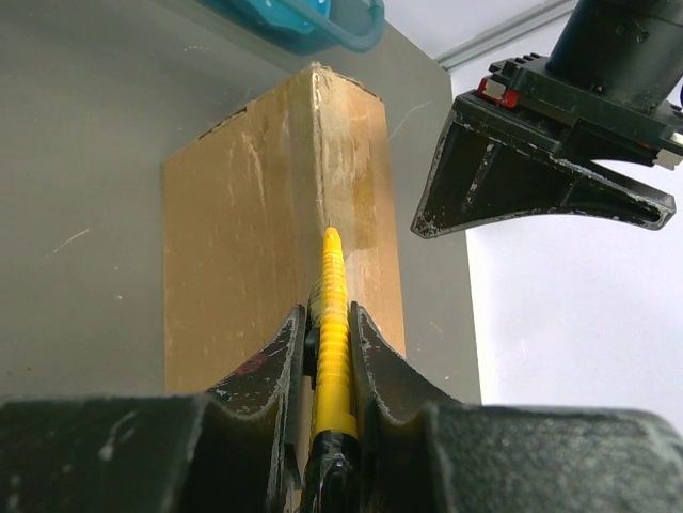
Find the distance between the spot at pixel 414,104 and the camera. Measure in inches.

27.1 in.

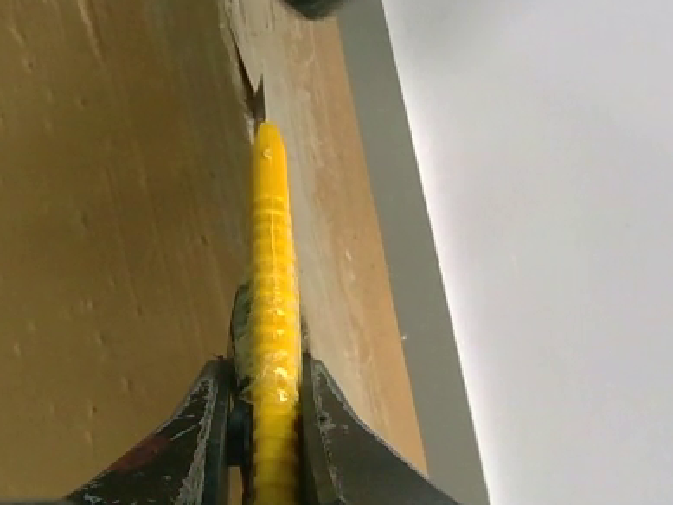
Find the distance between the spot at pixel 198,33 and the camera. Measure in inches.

6.9 in.

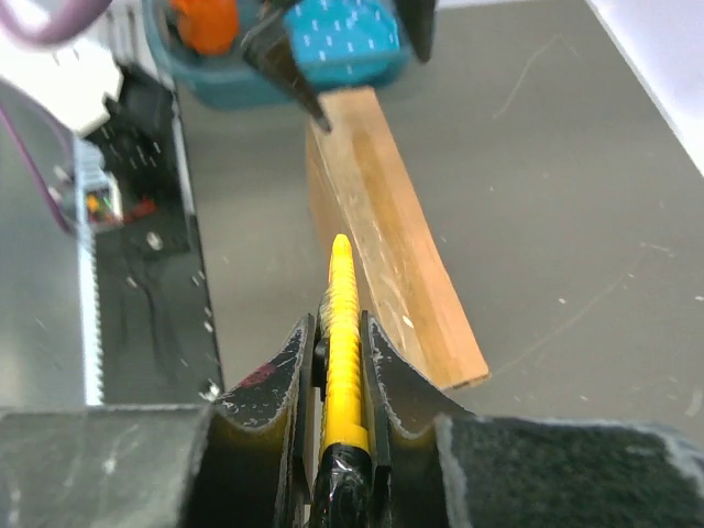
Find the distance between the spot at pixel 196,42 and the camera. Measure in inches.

23.1 in.

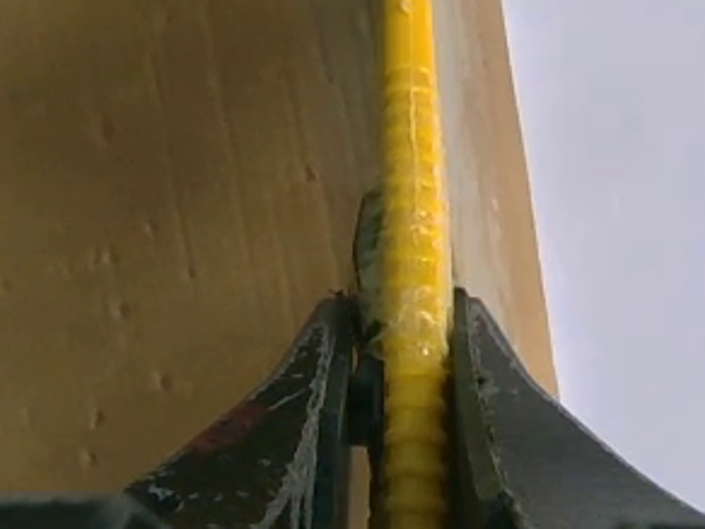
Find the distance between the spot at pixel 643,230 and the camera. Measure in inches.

28.9 in.

